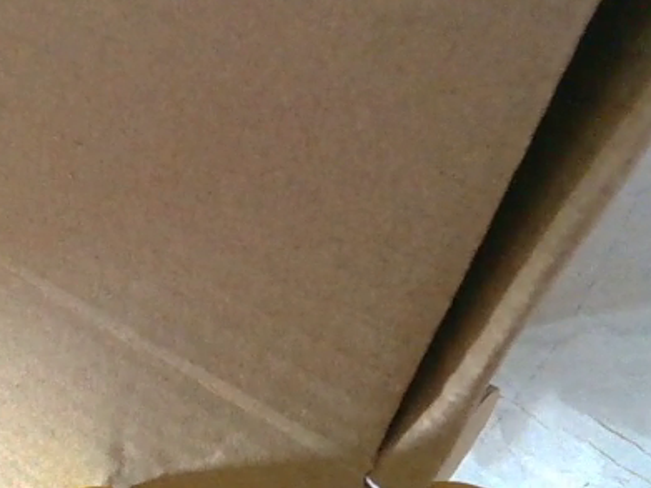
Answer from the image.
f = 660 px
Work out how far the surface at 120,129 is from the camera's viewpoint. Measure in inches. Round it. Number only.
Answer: 3
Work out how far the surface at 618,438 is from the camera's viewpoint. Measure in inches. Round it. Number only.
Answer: 4
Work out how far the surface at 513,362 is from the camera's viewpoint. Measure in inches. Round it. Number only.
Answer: 5
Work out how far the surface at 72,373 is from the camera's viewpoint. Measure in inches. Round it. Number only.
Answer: 3
